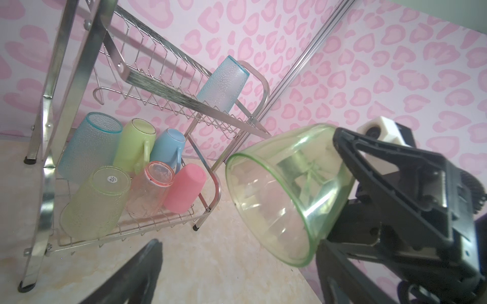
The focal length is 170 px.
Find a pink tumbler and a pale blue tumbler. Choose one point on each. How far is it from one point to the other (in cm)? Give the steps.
Pink tumbler: pixel (190, 178), depth ≈ 38.5 cm
Pale blue tumbler: pixel (92, 147), depth ≈ 29.9 cm
Difference in the image plane ≈ 16.2 cm
Depth difference = 38.5 - 29.9 = 8.6 cm
Distance = √(difference in the image plane² + depth difference²) = √(16.2² + 8.6²) = 18.3 cm
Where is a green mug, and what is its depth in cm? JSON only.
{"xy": [137, 139], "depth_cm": 38.3}
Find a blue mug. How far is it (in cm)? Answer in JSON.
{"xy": [170, 144], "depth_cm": 44.8}
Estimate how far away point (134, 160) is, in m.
0.40
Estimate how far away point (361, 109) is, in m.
0.67
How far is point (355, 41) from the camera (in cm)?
69.8
